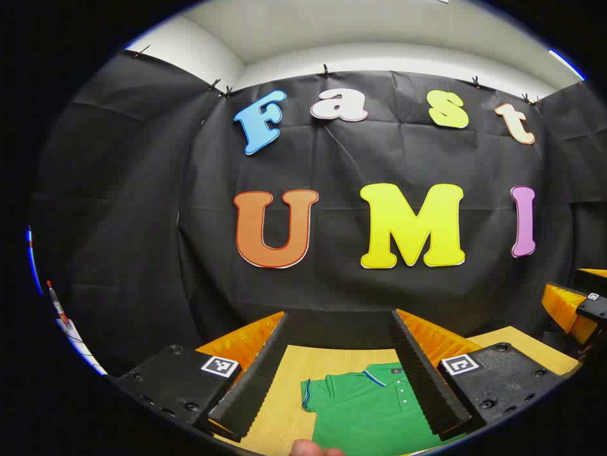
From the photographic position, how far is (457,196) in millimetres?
525

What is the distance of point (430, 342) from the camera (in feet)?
0.267

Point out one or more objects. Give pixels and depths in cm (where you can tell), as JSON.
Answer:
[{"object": "wooden table", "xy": [284, 388]}, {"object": "black cloth wall", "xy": [345, 265], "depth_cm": 60.0}, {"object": "green polo shirt", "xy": [368, 411]}]

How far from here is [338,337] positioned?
1.918 feet

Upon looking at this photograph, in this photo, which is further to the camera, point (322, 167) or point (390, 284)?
point (322, 167)

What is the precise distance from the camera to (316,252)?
2.073ft

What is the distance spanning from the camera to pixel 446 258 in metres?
0.518

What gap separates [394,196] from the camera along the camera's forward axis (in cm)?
58.0

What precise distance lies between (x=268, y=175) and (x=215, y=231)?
29.6 centimetres

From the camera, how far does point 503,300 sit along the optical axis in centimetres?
41.9

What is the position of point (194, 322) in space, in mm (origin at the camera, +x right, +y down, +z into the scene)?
(-461, 415, 665)

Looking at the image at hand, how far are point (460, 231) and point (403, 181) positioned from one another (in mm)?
267

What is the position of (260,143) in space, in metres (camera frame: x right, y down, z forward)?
(-0.178, -0.368, 0.730)

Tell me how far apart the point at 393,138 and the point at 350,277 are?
1.800 feet

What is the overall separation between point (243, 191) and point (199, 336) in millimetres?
679

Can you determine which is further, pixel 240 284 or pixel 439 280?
pixel 240 284

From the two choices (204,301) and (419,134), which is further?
(204,301)

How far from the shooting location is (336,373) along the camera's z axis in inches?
17.65
